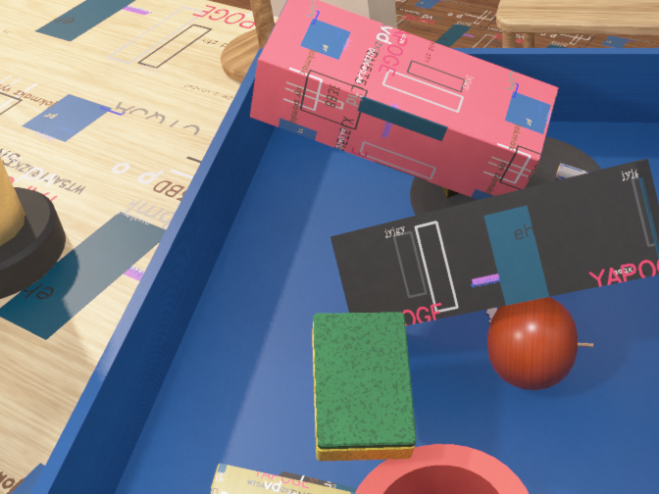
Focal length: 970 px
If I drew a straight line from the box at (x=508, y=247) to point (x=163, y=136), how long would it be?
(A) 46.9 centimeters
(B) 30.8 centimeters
A
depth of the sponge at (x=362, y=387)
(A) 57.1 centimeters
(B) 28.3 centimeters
A
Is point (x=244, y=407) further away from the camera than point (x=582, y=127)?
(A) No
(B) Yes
A
